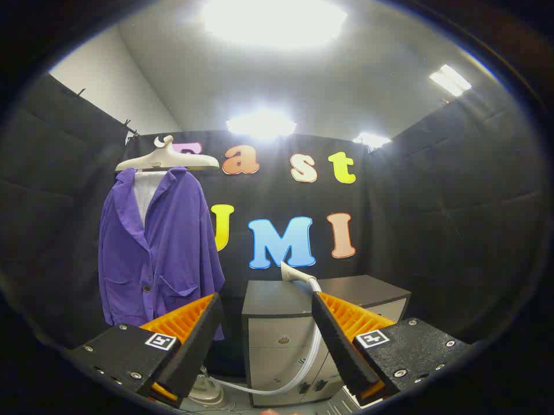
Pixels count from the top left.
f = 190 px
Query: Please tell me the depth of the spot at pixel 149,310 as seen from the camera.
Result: roughly 33.0cm
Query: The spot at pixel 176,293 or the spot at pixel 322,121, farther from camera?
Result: the spot at pixel 322,121
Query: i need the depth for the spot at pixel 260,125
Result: roughly 304.2cm
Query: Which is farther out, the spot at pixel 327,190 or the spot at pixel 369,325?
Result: the spot at pixel 327,190
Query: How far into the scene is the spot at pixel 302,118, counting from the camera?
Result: roughly 301.8cm
